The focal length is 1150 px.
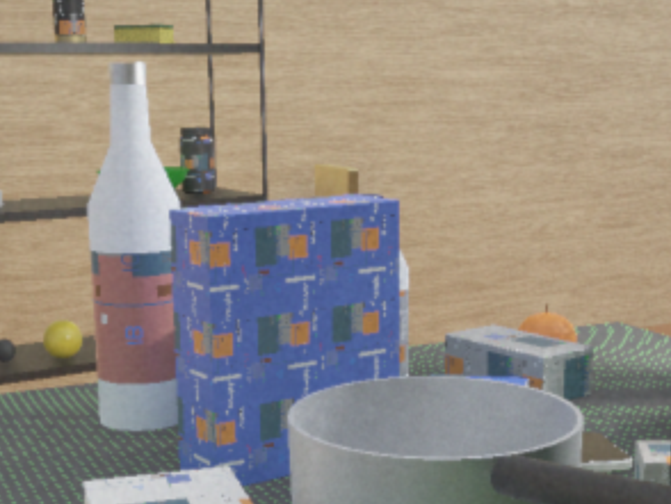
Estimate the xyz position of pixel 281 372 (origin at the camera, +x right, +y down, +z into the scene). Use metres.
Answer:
(-0.039, 0.087, 0.826)

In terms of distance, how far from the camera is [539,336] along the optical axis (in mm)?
1091

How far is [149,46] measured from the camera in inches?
76.97

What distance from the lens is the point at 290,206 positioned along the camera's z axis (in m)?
0.833

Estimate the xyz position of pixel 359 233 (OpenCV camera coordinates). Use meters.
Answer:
(0.017, -0.013, 0.851)

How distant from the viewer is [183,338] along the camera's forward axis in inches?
32.50

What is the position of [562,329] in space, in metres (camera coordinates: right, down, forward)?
(0.222, 0.076, 1.128)

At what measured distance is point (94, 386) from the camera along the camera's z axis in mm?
1102

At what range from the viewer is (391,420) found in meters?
0.747

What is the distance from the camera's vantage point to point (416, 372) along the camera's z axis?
1.141 metres

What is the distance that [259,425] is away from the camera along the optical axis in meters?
0.820

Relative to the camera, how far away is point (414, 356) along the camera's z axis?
120.9cm
